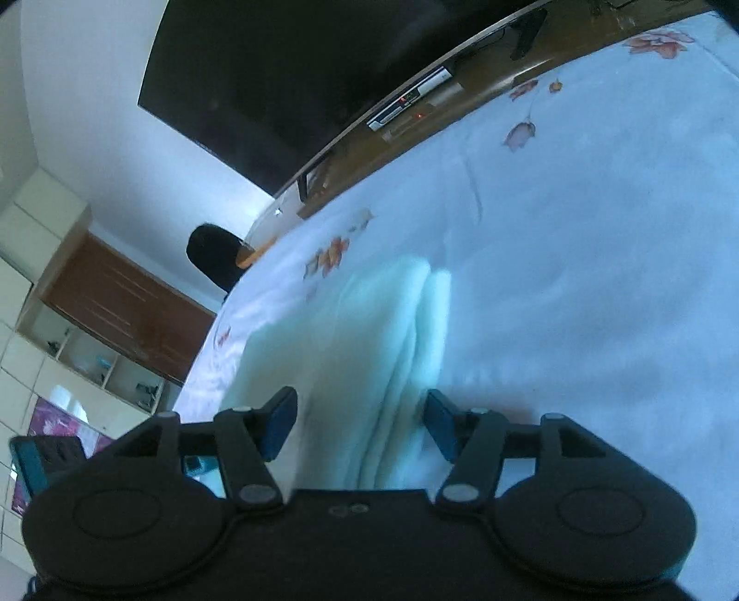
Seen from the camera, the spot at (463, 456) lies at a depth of 70 millimeters.
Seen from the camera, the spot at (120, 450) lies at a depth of 64 millimeters.
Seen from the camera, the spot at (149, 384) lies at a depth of 2567 millimeters.
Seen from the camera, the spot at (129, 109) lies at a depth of 1172 millimeters.
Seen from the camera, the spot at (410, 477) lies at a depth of 132 millimeters.
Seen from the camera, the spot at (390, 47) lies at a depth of 588 millimeters.
